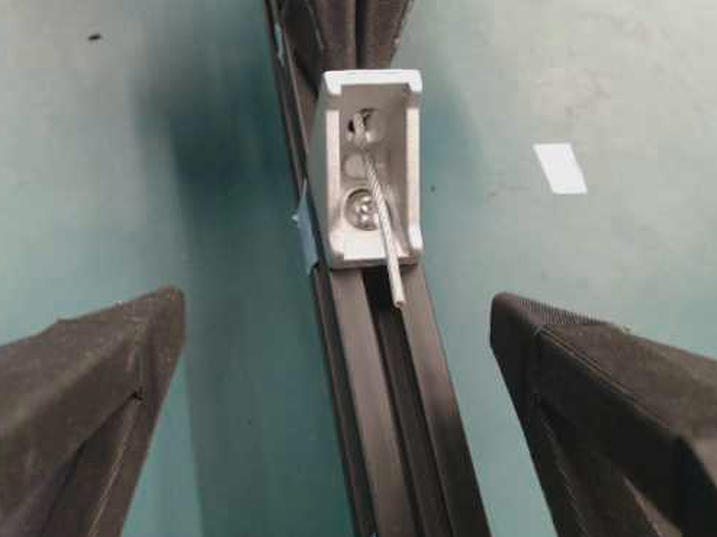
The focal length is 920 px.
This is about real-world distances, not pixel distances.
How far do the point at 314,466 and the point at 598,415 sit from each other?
92 mm

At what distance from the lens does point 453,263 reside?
232mm

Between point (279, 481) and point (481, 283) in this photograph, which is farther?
point (481, 283)

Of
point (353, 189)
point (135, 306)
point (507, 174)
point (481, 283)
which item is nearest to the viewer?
point (135, 306)

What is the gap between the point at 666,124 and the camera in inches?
10.76

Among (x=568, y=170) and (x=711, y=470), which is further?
(x=568, y=170)

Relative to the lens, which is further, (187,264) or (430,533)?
(187,264)

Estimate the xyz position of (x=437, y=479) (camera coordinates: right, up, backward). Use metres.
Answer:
(0.014, -0.036, -0.160)

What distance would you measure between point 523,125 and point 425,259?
5.8 centimetres

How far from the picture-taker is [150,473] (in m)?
0.188

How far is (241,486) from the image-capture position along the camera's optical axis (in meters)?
0.189

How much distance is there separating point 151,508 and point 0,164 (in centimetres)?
9.8

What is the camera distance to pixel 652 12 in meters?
0.303

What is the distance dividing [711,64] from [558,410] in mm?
197

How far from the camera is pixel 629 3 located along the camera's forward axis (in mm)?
304

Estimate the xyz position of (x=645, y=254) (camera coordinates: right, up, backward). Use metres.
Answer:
(0.074, 0.004, -0.243)

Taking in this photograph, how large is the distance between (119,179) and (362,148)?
0.241 ft

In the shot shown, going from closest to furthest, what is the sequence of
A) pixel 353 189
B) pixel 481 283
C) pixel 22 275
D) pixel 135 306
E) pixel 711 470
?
pixel 711 470
pixel 135 306
pixel 353 189
pixel 22 275
pixel 481 283

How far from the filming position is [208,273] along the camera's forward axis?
0.713ft

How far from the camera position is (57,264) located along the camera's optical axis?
0.695 feet

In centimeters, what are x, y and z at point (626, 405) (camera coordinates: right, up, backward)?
(3.0, -1.5, -10.5)

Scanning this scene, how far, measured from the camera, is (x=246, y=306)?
214 mm
